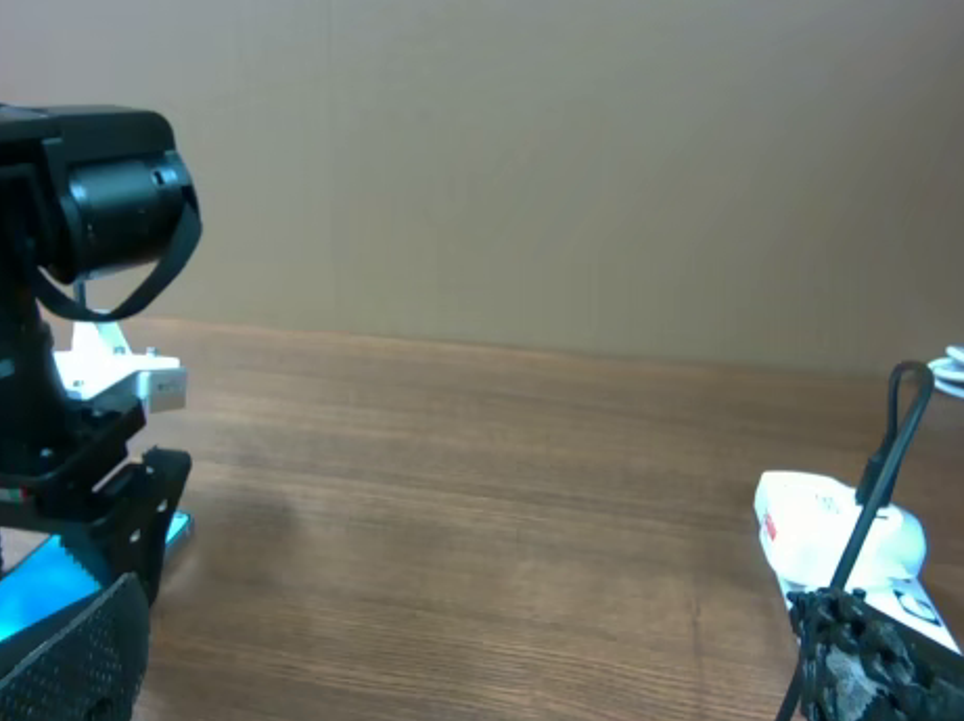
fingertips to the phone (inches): 13
